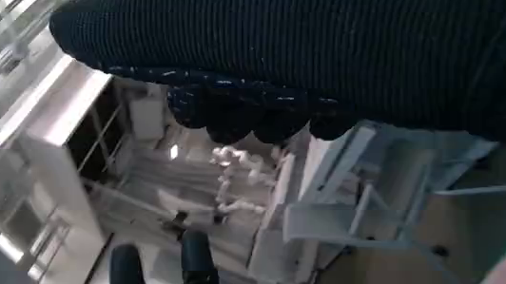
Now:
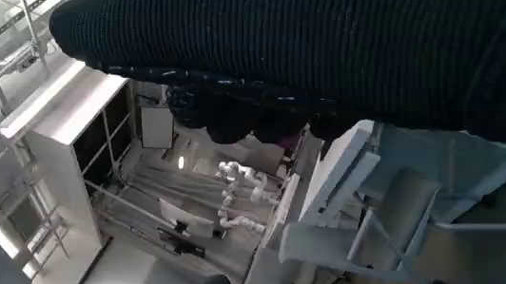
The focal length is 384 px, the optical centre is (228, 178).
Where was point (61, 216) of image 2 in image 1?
[61, 216]
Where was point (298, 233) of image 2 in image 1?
[299, 212]
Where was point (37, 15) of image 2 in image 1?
[15, 17]
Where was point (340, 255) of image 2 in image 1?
[341, 230]
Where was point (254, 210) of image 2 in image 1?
[252, 193]
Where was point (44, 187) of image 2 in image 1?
[41, 189]
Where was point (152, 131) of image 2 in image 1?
[143, 123]
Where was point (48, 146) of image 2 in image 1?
[41, 148]
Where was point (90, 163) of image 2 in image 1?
[85, 161]
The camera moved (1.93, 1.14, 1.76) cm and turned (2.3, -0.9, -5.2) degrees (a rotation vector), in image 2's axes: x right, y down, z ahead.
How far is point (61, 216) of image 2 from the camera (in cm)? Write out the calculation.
Match in image 1: (61, 216)
Lens distortion: small
Without the rotation = (61, 216) rotated by (-2.3, 0.9, 5.2) degrees = (64, 216)
Parallax in x = 64 - 61 = 3 px, too small to triangulate
Estimated depth ≈ 409.4 cm
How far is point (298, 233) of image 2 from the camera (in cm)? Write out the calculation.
Match in image 1: (299, 212)
Lens distortion: small
Without the rotation = (299, 212) rotated by (-2.3, 0.9, 5.2) degrees = (301, 234)
Parallax in x = 301 - 298 = 3 px, too small to triangulate
Estimated depth ≈ 164.5 cm
